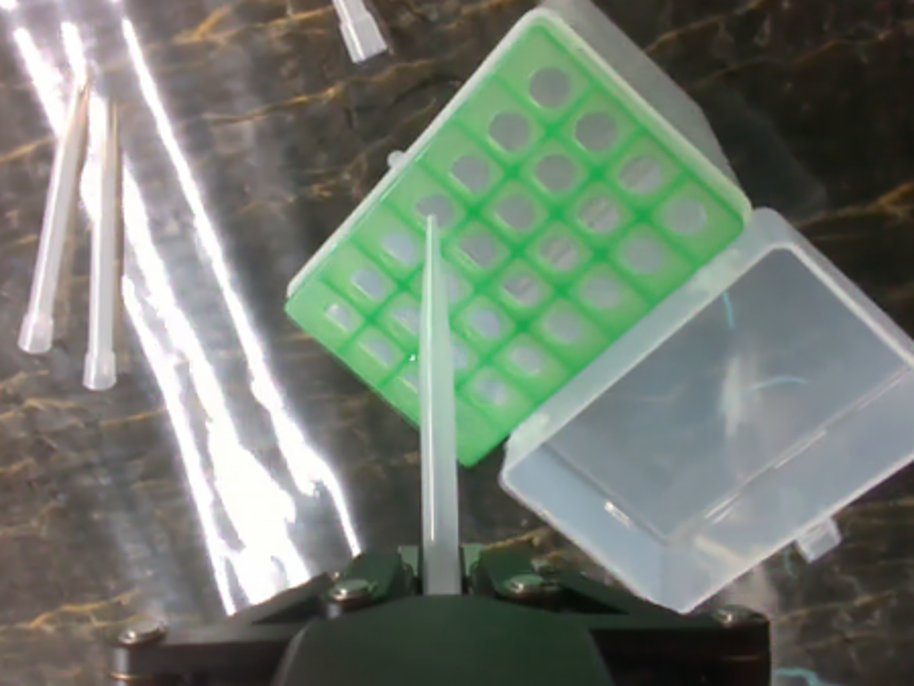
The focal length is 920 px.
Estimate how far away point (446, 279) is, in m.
0.28
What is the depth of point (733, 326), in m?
0.41
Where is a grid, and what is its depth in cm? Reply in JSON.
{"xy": [579, 210], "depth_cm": 26.5}
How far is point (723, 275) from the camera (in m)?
0.27
